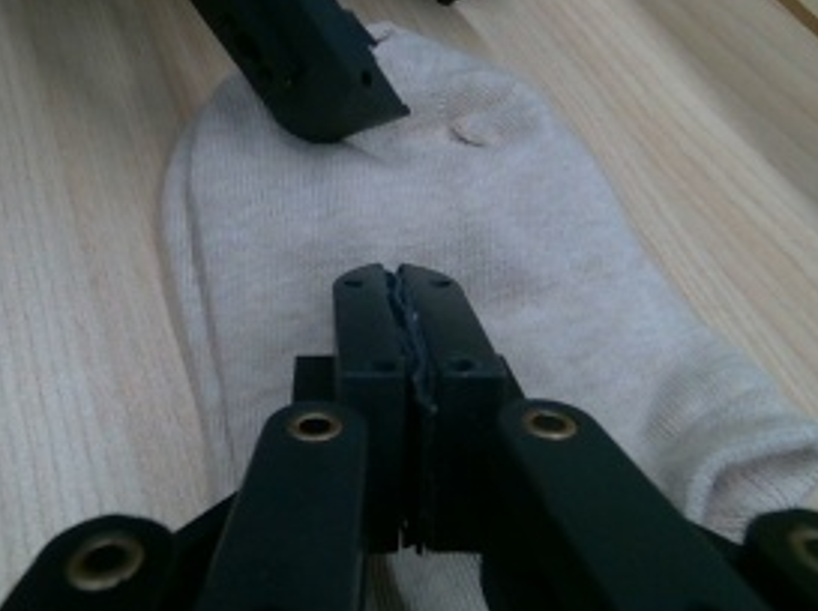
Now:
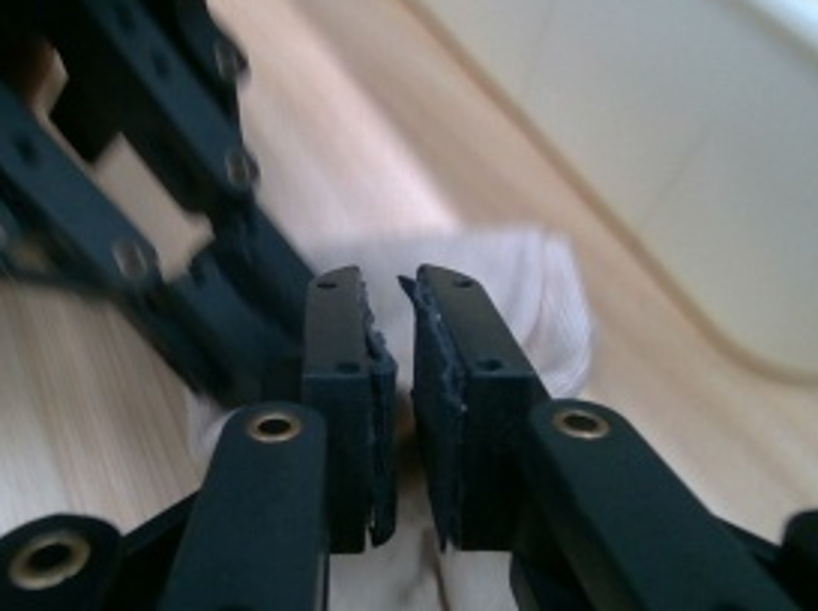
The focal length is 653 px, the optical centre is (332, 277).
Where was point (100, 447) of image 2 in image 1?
hidden
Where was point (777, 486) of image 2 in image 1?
out of view
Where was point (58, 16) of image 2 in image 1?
moved
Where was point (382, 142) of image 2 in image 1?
[648, 47]
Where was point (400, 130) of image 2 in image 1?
[668, 34]
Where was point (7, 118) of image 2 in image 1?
moved
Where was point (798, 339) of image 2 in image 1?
out of view
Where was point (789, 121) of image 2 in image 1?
out of view
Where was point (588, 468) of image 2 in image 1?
on the gripper
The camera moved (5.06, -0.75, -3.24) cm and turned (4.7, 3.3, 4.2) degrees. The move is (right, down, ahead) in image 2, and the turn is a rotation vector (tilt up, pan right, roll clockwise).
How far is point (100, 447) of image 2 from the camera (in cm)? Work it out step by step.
Match in image 1: hidden, so can't triangulate
Depth ~ 14.2 cm
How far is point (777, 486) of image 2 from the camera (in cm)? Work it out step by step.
Match in image 1: out of view, so can't triangulate
Depth ~ 14.8 cm
